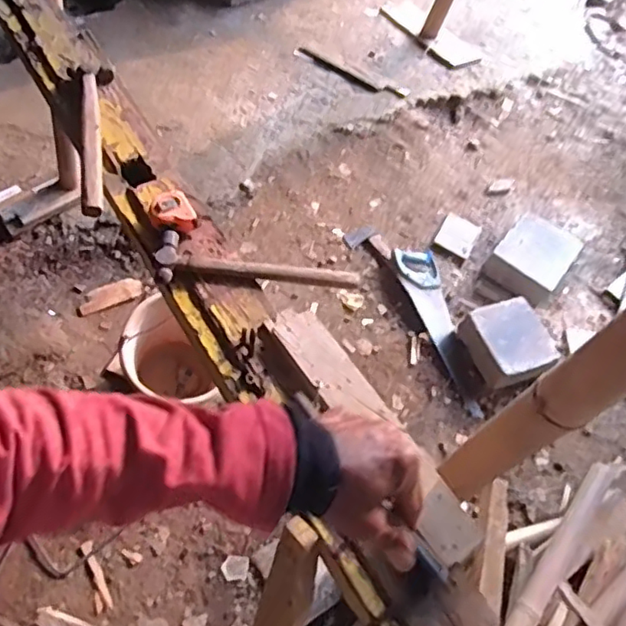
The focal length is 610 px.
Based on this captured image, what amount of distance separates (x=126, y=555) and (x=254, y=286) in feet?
3.073

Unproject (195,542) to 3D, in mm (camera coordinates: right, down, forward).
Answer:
(-287, 553, 1498)

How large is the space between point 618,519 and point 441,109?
1.644 meters

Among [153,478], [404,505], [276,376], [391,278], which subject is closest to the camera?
[153,478]

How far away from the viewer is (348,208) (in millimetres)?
2200

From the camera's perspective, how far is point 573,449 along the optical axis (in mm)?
1817

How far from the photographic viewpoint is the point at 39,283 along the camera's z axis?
1.792 metres

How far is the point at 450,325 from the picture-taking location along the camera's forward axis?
1.990 m

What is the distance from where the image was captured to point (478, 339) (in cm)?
191.9

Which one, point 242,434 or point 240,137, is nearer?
point 242,434

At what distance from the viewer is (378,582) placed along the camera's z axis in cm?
66.4

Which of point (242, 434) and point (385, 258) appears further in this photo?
point (385, 258)

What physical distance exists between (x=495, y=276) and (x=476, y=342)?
297mm

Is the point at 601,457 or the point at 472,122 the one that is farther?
the point at 472,122

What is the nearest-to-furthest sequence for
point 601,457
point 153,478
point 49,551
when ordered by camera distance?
1. point 153,478
2. point 49,551
3. point 601,457

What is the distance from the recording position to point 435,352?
193.5cm

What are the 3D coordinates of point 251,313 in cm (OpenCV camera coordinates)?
(-8.3, -0.1, 81.1)

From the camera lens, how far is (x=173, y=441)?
0.396 m

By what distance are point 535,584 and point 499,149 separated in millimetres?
1777

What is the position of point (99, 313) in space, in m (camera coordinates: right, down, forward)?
(-0.638, -0.001, 1.765)

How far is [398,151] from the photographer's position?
239.1 centimetres

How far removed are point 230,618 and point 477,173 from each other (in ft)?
6.117

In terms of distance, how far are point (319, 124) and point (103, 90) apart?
56.49 inches
